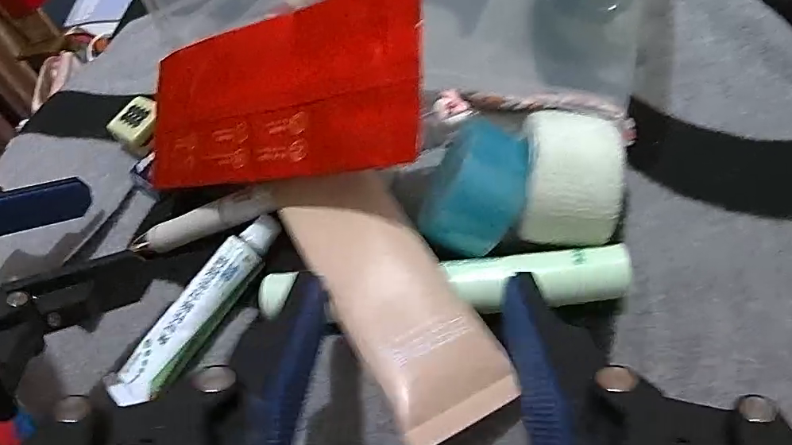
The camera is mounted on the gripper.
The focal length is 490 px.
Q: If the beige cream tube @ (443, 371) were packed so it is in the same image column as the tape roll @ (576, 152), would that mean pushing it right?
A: yes
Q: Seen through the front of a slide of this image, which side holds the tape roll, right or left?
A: right
